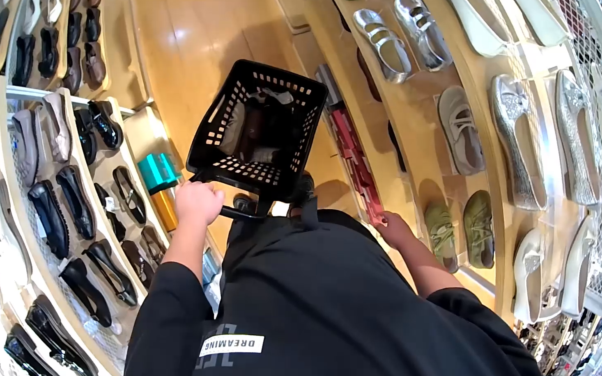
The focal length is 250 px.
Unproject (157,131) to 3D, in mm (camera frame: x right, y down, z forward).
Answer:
(-775, -320, 1191)

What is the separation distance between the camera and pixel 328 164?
1.37 m

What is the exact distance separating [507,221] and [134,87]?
1678mm

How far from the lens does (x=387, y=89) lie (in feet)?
2.03

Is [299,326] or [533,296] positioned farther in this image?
[533,296]

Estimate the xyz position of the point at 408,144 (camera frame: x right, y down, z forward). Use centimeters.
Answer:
(29.2, -12.5, 64.4)

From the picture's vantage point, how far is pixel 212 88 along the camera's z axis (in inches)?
50.86

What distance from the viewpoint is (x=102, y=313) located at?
1.723 feet

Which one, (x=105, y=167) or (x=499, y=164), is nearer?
(x=499, y=164)

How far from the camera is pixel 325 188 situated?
4.520 ft

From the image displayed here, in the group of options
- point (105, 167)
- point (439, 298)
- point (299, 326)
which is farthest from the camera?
point (105, 167)

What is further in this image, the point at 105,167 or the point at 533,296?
the point at 105,167

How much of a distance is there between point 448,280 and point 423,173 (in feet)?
1.08

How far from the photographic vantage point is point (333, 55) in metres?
0.86

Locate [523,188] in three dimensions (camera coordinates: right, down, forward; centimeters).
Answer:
(36.3, -1.0, 29.5)

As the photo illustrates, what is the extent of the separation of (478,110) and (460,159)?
8.82 inches

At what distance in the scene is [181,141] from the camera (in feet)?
4.20

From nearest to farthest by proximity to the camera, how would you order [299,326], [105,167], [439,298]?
[299,326], [439,298], [105,167]

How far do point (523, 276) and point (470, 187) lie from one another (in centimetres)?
40.6

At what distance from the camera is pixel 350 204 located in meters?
1.68

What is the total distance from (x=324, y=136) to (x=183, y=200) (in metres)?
1.02

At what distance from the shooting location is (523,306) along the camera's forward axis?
0.33m

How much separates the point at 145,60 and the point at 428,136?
60.32 inches
